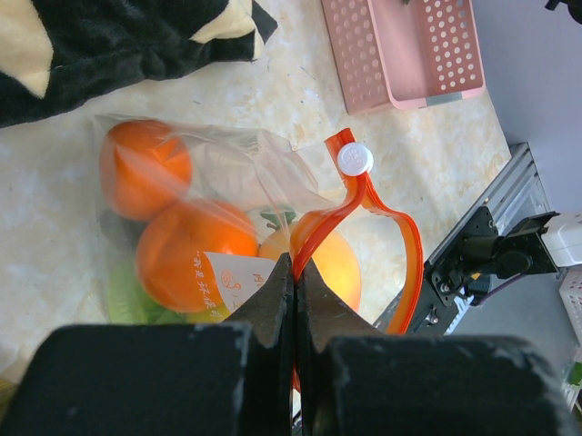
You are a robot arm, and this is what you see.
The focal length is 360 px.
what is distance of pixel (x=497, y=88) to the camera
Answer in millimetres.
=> 706 millimetres
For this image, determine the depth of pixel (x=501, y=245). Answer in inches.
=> 20.5 inches
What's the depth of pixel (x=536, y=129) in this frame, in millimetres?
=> 709 millimetres
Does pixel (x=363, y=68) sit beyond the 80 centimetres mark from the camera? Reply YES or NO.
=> NO
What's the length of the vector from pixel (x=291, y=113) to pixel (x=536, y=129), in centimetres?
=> 56.8 centimetres
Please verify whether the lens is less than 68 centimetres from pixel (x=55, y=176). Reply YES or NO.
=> YES
